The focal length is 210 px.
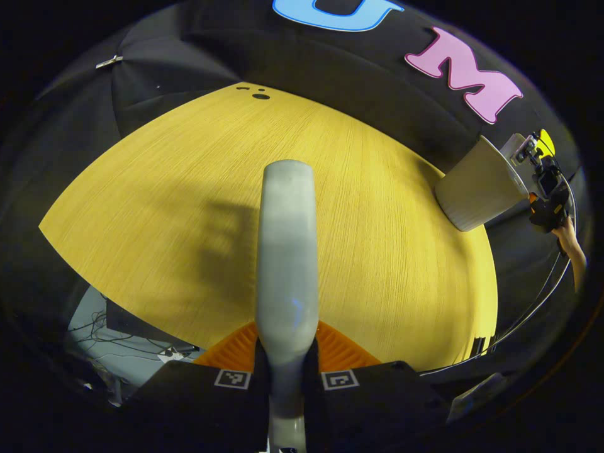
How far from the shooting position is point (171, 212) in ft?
0.599

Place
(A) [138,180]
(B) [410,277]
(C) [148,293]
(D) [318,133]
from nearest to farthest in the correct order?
(C) [148,293] < (A) [138,180] < (B) [410,277] < (D) [318,133]

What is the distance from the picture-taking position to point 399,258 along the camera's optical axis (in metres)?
0.265

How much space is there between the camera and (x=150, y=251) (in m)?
0.154

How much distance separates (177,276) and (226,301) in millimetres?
54

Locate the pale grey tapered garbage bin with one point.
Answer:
(476, 189)

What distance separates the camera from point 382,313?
0.210 metres

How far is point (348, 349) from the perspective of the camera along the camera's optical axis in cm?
9.1

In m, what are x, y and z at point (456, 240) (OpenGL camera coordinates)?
(0.373, -0.035, -0.378)

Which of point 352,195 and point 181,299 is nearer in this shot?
point 181,299

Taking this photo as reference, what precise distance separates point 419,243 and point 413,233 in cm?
2.3

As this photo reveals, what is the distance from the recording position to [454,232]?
39.1 cm

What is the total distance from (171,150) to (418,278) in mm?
420

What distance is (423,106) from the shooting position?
337mm

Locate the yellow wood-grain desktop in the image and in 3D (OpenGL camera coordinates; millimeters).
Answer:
[165, 207], at (-148, 24, -182)

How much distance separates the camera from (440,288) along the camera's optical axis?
0.896 ft

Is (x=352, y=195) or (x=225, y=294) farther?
(x=352, y=195)

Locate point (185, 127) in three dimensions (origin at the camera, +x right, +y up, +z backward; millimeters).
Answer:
(-189, 190, -255)

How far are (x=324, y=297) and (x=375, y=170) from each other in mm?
299
